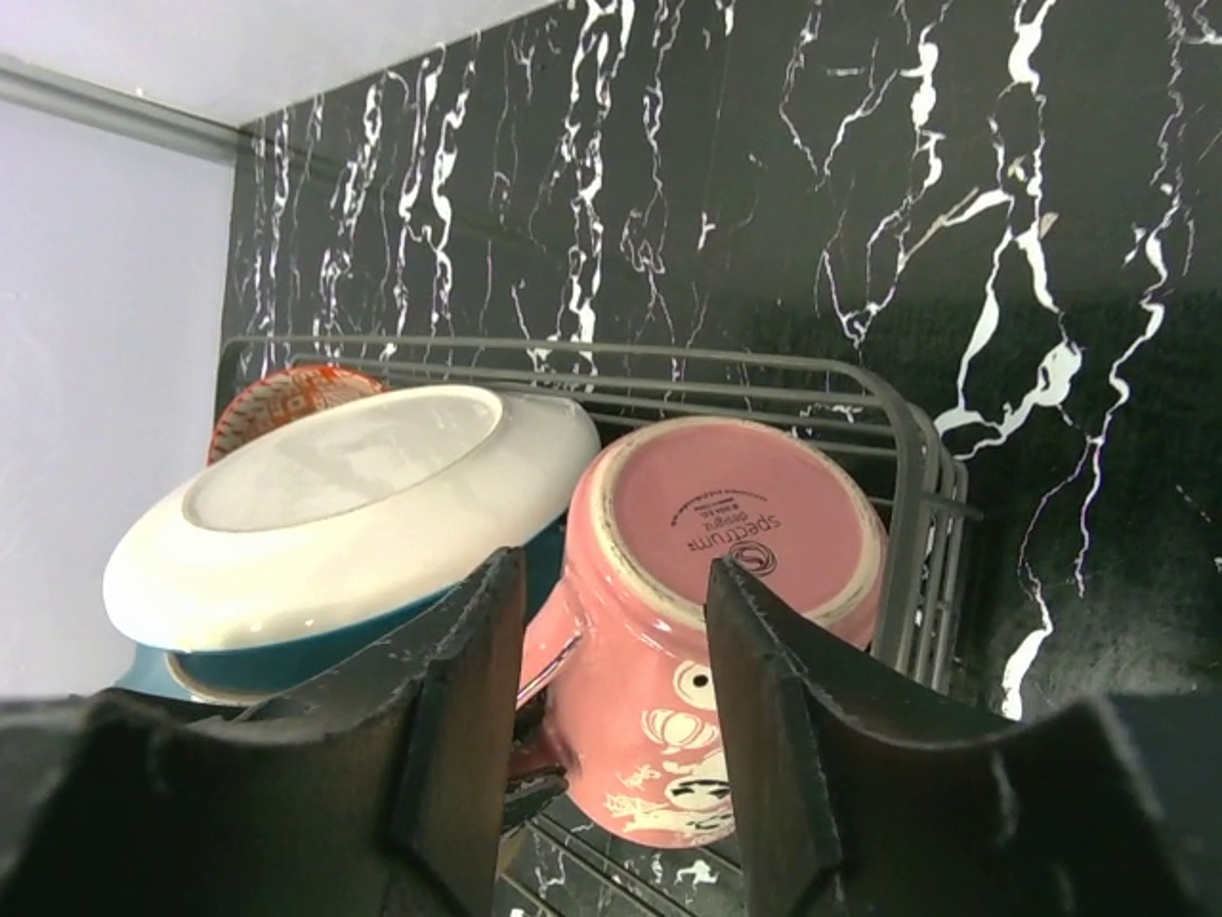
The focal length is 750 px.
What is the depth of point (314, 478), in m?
0.299
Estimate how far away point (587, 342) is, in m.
0.386
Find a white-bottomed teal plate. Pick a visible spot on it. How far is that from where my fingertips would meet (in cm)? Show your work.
Where the fingertips would meet: at (609, 564), depth ~ 14.9 cm
White-bottomed teal plate: at (346, 505), depth ~ 27.5 cm
Forward = object depth - fingertip depth = 27.5 - 14.9 = 12.6 cm
Right of the fingertips ~ -9.9 cm
Down from the fingertips ~ -0.5 cm
Distance = sqrt(forward**2 + right**2 + down**2) = sqrt(12.6**2 + (-9.9)**2 + (-0.5)**2) = 16.0 cm
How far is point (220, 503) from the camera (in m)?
0.287
